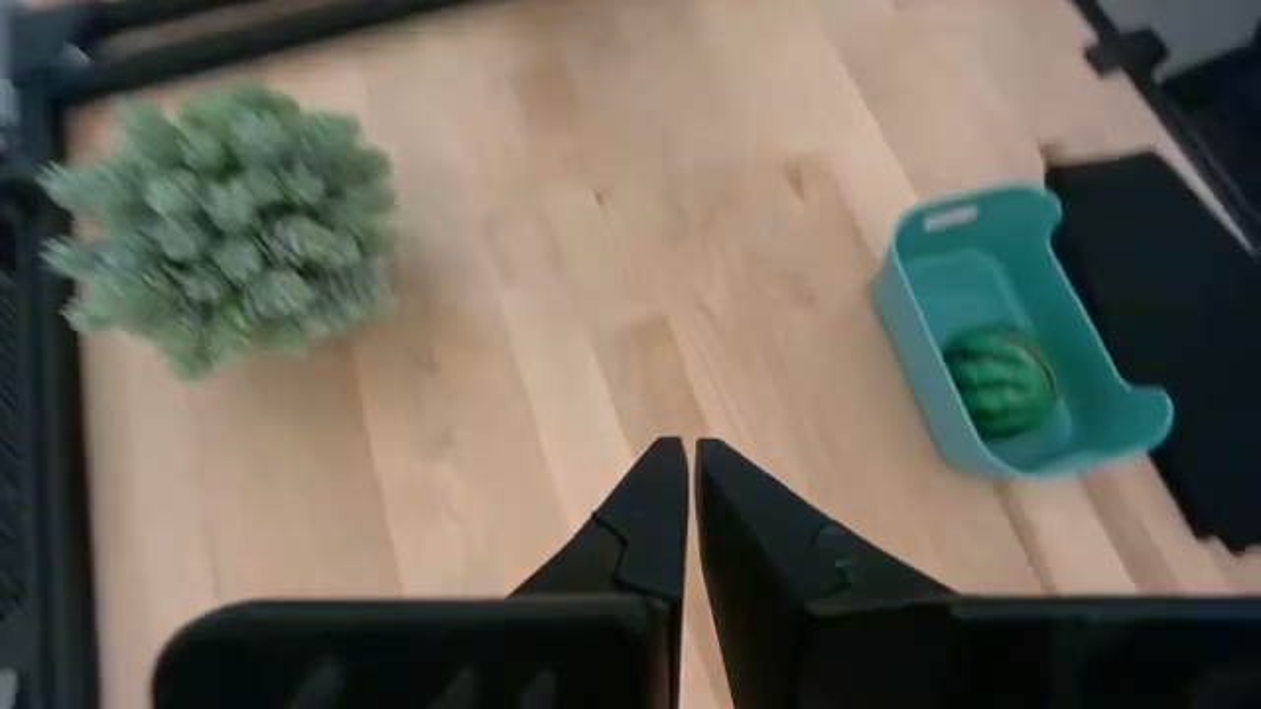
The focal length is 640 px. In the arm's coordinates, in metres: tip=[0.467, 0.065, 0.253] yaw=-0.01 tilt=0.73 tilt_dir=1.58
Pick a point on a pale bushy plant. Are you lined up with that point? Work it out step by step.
Pale bushy plant: pixel (233, 199)
Spot straight below the gripper: (666, 570)
Offset right in the picture ≈ -0.181 m
Offset up in the picture ≈ 0.138 m
Picture right, in the arm's axes = (cos(yaw), sin(yaw)) = (cos(-0.01), sin(-0.01)) = (1.000, -0.010)
Picture up, in the arm's axes = (-sin(yaw), cos(yaw)) = (0.010, 1.000)
Move = offset right × picture right + offset up × picture up = -0.181 × (1.000, -0.010) + 0.138 × (0.010, 1.000) = (-0.180, 0.140) m
New position = tip + move = (0.467, 0.065) + (-0.180, 0.140) = (0.287, 0.205) m
Length of the move = √((-0.180)² + 0.140²) = 0.228 m
Lined up (within 0.02 m)? 0.228 ≥ 0.02, so no
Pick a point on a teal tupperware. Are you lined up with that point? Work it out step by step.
Teal tupperware: pixel (970, 276)
Spot straight below the gripper: (666, 570)
Offset right in the picture ≈ 0.189 m
Offset up in the picture ≈ 0.169 m
Picture right, in the arm's axes = (cos(yaw), sin(yaw)) = (cos(-0.01), sin(-0.01)) = (1.000, -0.010)
Picture up, in the arm's axes = (-sin(yaw), cos(yaw)) = (0.010, 1.000)
Move = offset right × picture right + offset up × picture up = 0.189 × (1.000, -0.010) + 0.169 × (0.010, 1.000) = (0.191, 0.167) m
New position = tip + move = (0.467, 0.065) + (0.191, 0.167) = (0.658, 0.232) m
Length of the move = √(0.191² + 0.167²) = 0.254 m
Lined up (within 0.02 m)? 0.254 ≥ 0.02, so no
